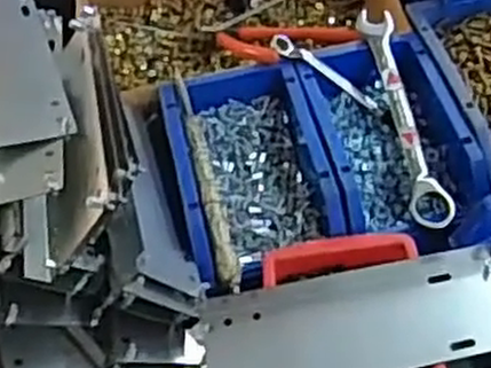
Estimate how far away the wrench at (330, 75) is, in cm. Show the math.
Opposite edges: (272, 39), (383, 111)
True size across the view: about 10.1 cm
Size in the image = sqrt((383 - 272)^2 + (111 - 39)^2) = 132 px
Focal length: about 840 px
Distance from the camera = focal length * true size / size in the image = 840 * 10.1 / 132 = 64.3 cm
